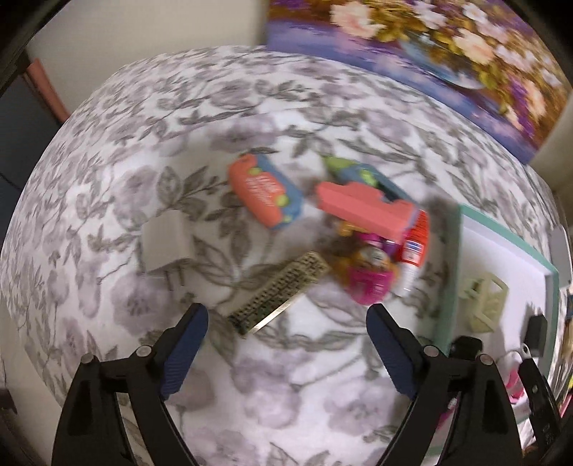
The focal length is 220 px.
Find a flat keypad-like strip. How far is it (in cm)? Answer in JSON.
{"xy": [279, 292], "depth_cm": 14.9}
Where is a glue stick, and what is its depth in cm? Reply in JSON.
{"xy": [412, 258], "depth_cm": 15.2}
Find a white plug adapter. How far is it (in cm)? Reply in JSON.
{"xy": [167, 246], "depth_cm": 14.8}
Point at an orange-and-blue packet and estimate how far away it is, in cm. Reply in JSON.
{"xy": [263, 190], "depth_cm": 16.6}
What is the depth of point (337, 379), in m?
0.142
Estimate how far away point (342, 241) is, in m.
0.176
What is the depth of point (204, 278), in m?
0.166
